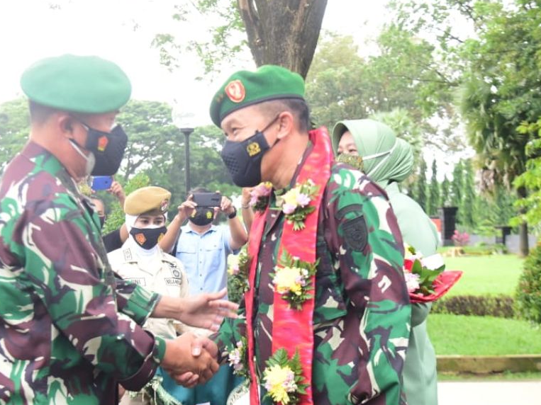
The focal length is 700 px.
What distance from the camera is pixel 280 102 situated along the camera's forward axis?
2574mm

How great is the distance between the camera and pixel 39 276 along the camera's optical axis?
1.97m

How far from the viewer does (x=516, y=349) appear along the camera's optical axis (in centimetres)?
981

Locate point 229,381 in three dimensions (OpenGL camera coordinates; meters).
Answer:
(-0.28, -1.22, -4.75)

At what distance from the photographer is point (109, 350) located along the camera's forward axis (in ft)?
6.76

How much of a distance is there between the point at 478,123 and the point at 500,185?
15.3 ft

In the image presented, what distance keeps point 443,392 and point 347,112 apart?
28721 mm

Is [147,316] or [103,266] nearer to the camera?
[103,266]

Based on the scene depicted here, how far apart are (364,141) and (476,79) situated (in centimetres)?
1895

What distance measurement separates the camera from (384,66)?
23.8m

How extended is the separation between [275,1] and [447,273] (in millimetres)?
5032

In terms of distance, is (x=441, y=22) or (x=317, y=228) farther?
(x=441, y=22)

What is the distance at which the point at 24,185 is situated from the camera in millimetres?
2069

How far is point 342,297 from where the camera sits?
2305 millimetres

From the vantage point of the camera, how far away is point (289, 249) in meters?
2.33

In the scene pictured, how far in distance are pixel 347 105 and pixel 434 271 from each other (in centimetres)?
3321

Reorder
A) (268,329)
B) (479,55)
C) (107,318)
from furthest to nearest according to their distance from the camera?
1. (479,55)
2. (268,329)
3. (107,318)

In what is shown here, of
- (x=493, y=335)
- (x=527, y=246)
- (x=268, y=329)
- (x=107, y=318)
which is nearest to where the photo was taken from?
(x=107, y=318)

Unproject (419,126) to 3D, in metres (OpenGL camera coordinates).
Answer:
(7.00, 3.59, -34.13)

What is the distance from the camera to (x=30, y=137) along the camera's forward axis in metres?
2.26

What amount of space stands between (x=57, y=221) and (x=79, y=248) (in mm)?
102

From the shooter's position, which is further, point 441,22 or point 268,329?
point 441,22

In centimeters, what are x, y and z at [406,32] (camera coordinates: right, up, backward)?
(442, 554, -2361)
